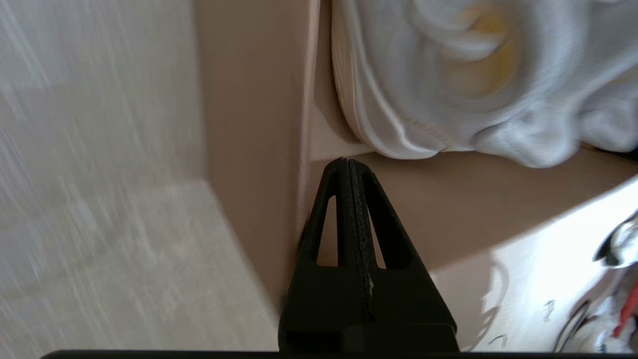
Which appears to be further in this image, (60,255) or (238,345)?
(238,345)

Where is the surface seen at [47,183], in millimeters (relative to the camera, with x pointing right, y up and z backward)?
(-139, 0, -163)

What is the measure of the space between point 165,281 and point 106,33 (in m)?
0.16

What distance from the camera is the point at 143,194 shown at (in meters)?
0.19

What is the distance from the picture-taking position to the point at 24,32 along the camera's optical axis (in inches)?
5.49

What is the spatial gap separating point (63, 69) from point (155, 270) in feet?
0.43

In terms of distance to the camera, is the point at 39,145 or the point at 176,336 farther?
the point at 176,336

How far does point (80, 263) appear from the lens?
187 millimetres

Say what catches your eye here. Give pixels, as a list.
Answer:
- wall (249, 124)

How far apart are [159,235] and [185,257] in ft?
0.09

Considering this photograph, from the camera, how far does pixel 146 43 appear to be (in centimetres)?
16.4

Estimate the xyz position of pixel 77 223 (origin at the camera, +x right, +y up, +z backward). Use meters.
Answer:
(-0.135, -0.022, -0.178)

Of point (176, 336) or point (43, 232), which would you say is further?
point (176, 336)

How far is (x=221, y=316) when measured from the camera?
262 mm

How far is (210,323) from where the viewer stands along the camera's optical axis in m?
0.26

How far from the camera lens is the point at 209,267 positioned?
9.35 inches

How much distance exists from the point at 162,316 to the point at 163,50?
0.18 meters

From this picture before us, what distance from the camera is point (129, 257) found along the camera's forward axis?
20.2 centimetres
